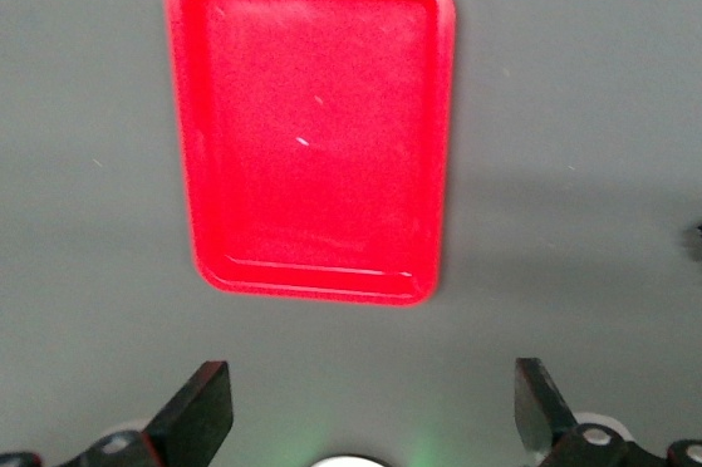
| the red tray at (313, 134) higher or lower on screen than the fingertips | higher |
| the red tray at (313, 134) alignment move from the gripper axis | left: 8.5 cm, up: 10.7 cm |
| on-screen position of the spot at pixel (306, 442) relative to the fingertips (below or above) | below |
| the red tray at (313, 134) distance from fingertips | 37.3 cm |
